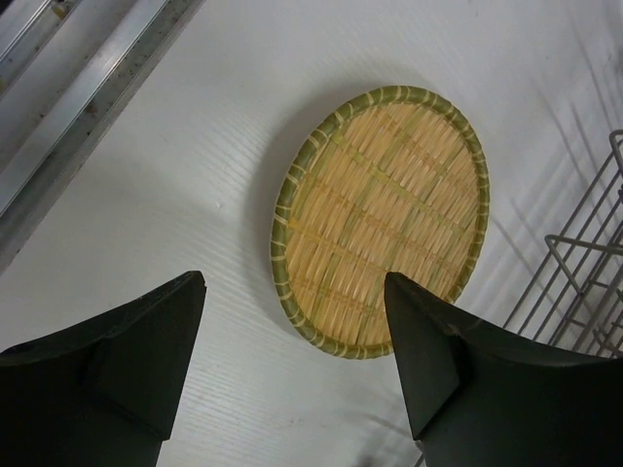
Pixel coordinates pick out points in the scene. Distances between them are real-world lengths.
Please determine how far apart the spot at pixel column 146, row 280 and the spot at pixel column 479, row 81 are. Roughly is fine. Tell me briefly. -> Roughly 26 centimeters.
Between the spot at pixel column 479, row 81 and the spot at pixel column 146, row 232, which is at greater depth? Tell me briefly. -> That would be the spot at pixel column 479, row 81.
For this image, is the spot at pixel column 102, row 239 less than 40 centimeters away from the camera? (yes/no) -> Yes
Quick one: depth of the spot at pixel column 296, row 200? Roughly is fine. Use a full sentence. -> The spot at pixel column 296, row 200 sits about 21 centimeters away.
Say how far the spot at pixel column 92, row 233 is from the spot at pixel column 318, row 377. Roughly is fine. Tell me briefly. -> Best guess: 17 centimeters.
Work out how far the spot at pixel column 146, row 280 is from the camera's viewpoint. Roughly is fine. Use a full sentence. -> The spot at pixel column 146, row 280 sits about 19 centimeters away.
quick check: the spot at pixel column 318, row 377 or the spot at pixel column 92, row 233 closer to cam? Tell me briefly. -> Should be the spot at pixel column 92, row 233.
